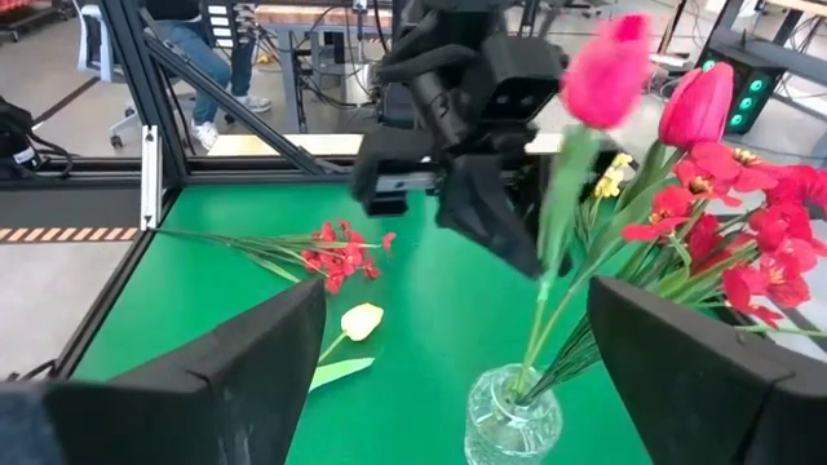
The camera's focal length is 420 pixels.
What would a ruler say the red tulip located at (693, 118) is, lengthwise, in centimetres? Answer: ~4.3 cm
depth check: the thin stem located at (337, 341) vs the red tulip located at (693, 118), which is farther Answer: the thin stem
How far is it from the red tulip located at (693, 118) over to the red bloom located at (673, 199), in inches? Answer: ~2.6 in
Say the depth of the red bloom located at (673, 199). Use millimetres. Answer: ~186 mm
